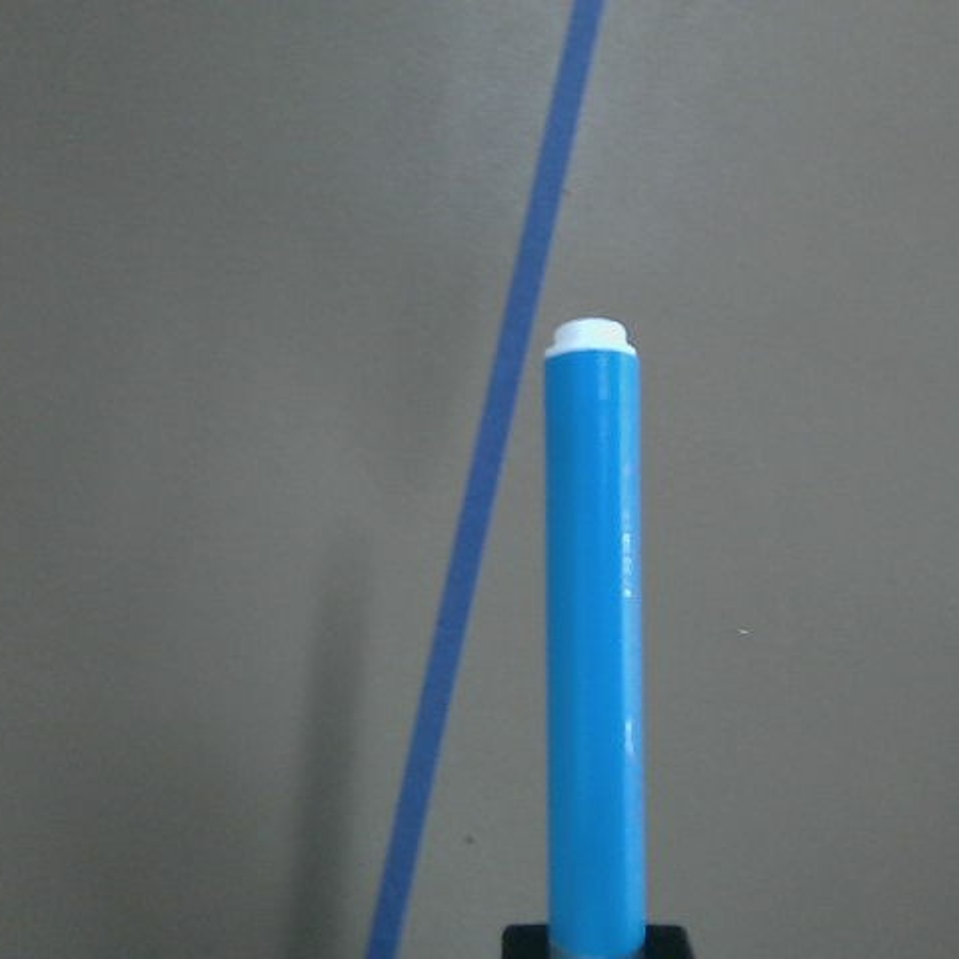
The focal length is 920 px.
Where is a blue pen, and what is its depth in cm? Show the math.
Location: (590, 360)
Edge pixels: (549, 638), (641, 637)
Size in the image = √((641 - 549)² + (638 - 637)²) = 92 px
Actual size ≈ 1.4 cm
Depth = focal length · actual size / size in the image = 920 · 1.4 / 92 = 14.0 cm
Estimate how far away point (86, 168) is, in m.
0.272
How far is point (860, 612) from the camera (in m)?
0.328
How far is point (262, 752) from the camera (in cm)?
29.0
